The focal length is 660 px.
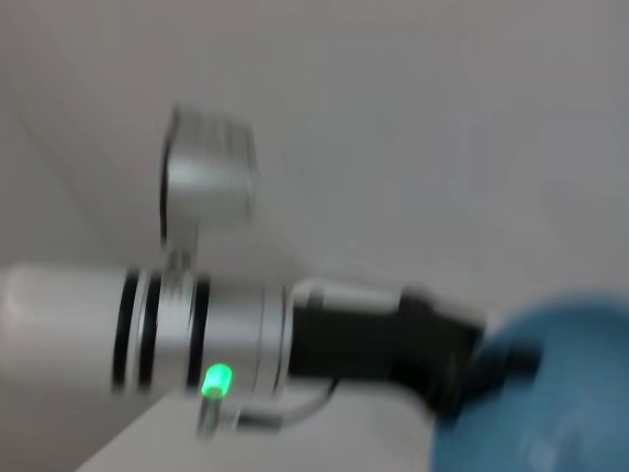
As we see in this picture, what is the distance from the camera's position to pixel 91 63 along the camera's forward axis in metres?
0.858

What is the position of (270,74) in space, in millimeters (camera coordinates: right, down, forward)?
(-42, -154, 634)

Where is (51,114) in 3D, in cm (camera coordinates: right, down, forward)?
(-40.4, -18.7, 104.4)

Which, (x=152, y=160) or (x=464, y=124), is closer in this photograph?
(x=464, y=124)

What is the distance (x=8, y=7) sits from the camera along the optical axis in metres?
0.908

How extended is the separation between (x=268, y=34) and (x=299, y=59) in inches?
1.46

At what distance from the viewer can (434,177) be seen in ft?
1.887

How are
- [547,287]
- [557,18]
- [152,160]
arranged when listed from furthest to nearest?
1. [152,160]
2. [547,287]
3. [557,18]

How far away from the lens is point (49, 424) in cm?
118.6

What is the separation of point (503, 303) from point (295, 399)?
231mm

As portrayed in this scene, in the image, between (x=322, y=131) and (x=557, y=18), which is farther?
(x=322, y=131)

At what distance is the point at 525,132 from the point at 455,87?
62 mm

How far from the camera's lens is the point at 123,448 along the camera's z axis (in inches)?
29.85

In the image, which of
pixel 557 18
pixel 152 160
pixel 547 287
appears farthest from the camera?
pixel 152 160

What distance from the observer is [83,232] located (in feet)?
3.985

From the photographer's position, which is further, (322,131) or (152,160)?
(152,160)

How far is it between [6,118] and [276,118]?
597 millimetres

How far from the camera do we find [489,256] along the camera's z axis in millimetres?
593

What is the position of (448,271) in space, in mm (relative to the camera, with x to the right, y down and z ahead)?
(131, 35, 647)

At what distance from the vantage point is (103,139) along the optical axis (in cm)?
97.7

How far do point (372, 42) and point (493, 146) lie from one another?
0.125 m

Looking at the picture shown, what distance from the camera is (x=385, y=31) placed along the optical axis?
19.90 inches

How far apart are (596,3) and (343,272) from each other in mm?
451
